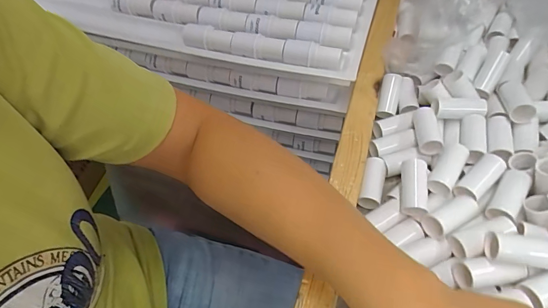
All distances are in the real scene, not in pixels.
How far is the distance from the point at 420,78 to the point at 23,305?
1.321 feet

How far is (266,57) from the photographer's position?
1.176ft

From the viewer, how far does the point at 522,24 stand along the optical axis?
0.396 meters

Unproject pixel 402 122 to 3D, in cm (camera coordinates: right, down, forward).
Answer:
(13.2, -3.3, 36.0)

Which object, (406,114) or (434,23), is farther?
(434,23)

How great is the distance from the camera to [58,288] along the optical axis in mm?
217

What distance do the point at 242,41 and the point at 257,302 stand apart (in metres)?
0.305

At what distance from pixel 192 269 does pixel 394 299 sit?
0.927 feet

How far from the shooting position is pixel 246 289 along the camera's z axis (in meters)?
0.418

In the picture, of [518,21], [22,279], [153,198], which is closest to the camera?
[22,279]

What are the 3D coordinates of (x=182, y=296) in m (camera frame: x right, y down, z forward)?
(-0.103, 0.161, 0.393)

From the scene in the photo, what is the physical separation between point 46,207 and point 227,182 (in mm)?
118

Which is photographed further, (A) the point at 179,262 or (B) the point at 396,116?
(A) the point at 179,262

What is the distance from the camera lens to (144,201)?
2.408 ft

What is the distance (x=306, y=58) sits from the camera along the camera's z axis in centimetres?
34.9

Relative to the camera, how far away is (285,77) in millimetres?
379

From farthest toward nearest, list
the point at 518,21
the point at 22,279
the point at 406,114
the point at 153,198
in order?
the point at 153,198 → the point at 518,21 → the point at 406,114 → the point at 22,279

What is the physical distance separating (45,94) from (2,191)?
0.199ft

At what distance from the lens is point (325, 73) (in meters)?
0.347

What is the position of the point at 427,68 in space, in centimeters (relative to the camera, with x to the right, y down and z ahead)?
(16.2, -9.1, 36.7)

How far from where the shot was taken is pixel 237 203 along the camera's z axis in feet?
0.861

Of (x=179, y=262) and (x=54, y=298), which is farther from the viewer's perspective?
(x=179, y=262)

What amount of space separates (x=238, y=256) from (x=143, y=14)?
0.329 meters
